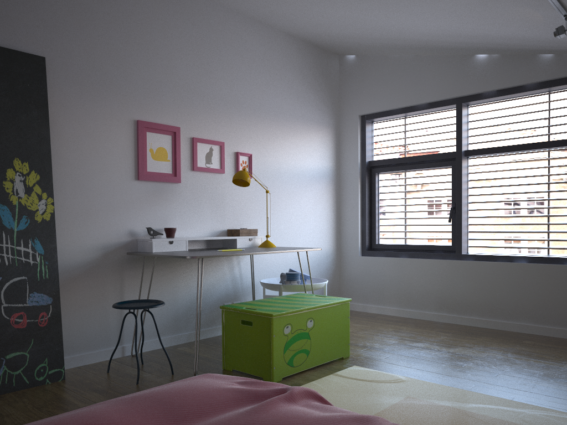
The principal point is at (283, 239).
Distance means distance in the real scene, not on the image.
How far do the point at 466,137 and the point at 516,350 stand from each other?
2070 mm

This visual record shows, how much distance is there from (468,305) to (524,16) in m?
2.46

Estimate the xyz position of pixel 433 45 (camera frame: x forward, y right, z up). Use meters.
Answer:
(4.34, 1.33, 1.72)

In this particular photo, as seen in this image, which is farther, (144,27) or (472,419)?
(144,27)

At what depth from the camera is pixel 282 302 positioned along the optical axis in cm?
329

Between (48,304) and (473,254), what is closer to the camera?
(48,304)

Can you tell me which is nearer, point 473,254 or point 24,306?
point 24,306

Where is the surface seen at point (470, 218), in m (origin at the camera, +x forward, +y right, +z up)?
(4.68, 1.79, 0.20)

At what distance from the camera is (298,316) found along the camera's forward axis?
306cm

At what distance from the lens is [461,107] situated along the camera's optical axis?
458 centimetres

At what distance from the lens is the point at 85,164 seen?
333 centimetres

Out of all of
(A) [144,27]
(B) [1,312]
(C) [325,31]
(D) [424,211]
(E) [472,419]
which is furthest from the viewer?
(D) [424,211]

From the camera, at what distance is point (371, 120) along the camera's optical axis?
17.4 feet

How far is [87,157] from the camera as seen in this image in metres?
3.34

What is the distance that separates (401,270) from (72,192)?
3189 millimetres

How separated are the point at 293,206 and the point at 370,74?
1660mm

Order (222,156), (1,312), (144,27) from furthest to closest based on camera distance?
1. (222,156)
2. (144,27)
3. (1,312)

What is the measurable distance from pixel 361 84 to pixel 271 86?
115 cm

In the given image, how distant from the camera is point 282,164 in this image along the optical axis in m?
4.78

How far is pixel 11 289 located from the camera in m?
2.83

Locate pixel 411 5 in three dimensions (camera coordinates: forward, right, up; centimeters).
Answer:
(340, 89, 162)

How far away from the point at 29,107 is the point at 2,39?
42 cm

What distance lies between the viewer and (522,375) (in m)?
3.03
